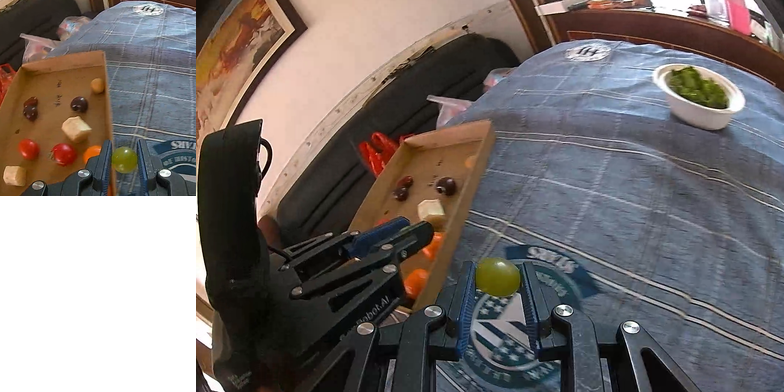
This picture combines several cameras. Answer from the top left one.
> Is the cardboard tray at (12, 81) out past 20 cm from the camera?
yep
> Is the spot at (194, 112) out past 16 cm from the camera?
yep
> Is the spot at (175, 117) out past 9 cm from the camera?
yep
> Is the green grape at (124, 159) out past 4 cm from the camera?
yep
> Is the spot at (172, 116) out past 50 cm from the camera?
nope
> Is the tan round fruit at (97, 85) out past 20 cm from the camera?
yep
